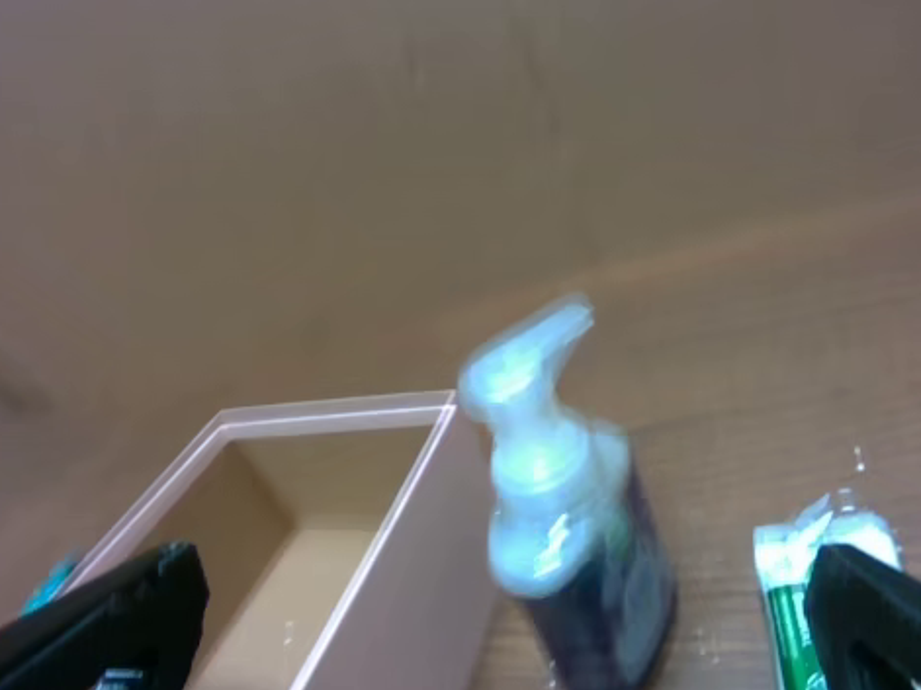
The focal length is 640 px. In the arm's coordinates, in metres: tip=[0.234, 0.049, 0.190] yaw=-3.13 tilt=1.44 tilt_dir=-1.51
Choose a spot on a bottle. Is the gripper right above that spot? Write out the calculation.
Bottle: at (577, 558)
Where the gripper would land: below the image
Gap right in the image ≈ -0.012 m
Gap up in the image ≈ 0.093 m
Image right, in the arm's axes = (cos(yaw), sin(yaw)) = (cos(-3.13), sin(-3.13)) = (-1.000, -0.012)
Image up, in the arm's axes = (-sin(yaw), cos(yaw)) = (0.012, -1.000)
Move = gap right × image right + gap up × image up = -0.012 × (-1.000, -0.012) + 0.093 × (0.012, -1.000) = (0.013, -0.093) m
Target = tip + move = (0.234, 0.049) + (0.013, -0.093) = (0.247, -0.044) m
Length of the move = √(0.013² + (-0.093)²) = 0.094 m
Lined up (within 0.02 m)? 0.094 ≥ 0.02, so no
